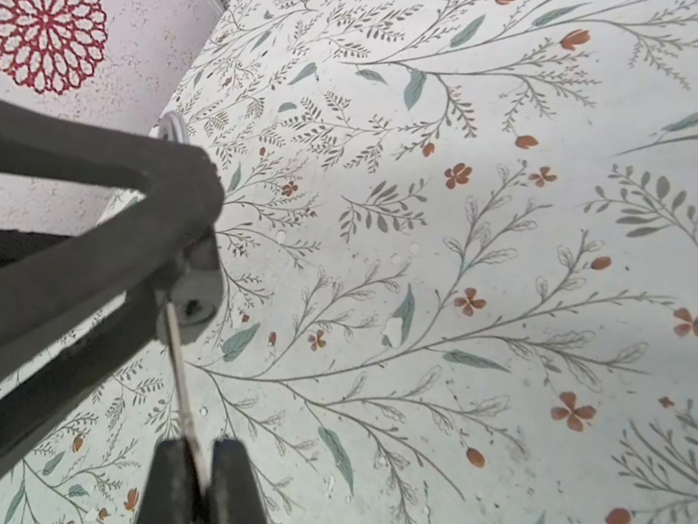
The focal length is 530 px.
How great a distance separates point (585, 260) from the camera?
0.285 metres

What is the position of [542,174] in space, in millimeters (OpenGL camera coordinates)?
(98, 46, -318)

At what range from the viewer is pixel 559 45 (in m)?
0.356

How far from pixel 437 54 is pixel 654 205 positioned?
0.608ft

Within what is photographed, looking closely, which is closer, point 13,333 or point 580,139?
point 13,333

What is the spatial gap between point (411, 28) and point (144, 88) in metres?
0.397

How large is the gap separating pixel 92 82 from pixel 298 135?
1.113ft

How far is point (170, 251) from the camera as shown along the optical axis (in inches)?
3.77

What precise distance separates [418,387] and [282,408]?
0.078m

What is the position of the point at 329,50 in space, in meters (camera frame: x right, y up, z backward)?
(-0.017, 0.184, -0.485)

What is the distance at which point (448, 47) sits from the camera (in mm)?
406

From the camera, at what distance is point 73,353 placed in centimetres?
11.0

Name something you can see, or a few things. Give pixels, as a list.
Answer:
- key (179,364)

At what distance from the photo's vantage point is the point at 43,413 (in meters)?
0.102

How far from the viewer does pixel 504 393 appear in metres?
0.271

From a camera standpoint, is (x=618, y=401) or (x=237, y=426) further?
(x=237, y=426)

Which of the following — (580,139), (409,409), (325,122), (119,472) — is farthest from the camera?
(325,122)

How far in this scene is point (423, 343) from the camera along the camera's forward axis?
0.982 feet
